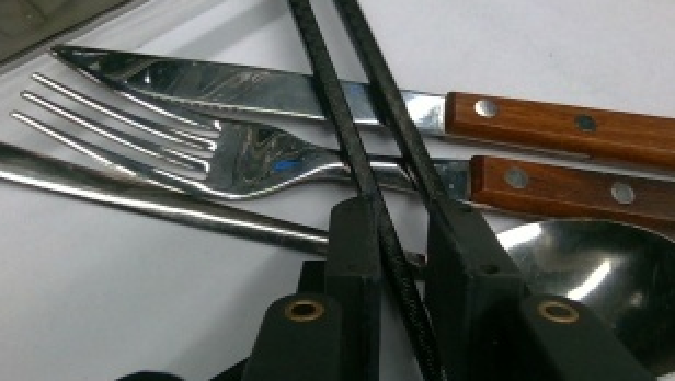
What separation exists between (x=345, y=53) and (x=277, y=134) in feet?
0.121

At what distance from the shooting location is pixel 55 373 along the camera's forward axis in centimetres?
10.0

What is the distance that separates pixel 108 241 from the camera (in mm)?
114

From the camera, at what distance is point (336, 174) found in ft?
0.397

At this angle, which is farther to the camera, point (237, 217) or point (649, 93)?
point (649, 93)

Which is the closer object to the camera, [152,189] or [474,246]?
[474,246]

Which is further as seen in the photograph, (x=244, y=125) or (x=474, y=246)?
(x=244, y=125)

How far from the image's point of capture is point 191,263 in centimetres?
11.3

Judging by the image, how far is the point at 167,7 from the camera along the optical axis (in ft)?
0.500

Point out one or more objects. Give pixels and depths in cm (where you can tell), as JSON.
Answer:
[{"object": "knife", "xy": [509, 123], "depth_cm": 12.4}, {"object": "black chopsticks", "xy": [378, 215]}]

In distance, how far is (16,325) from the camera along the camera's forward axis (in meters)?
0.104

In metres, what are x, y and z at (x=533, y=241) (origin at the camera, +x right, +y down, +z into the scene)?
(0.039, 0.010, 0.092)

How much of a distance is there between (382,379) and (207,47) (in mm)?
107

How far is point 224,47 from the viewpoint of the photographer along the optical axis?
14.6 cm

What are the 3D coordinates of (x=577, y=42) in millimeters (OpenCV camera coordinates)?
(79, -48, 153)

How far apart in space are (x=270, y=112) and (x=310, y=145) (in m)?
0.015

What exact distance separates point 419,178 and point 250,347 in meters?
0.052

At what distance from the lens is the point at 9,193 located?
0.120m
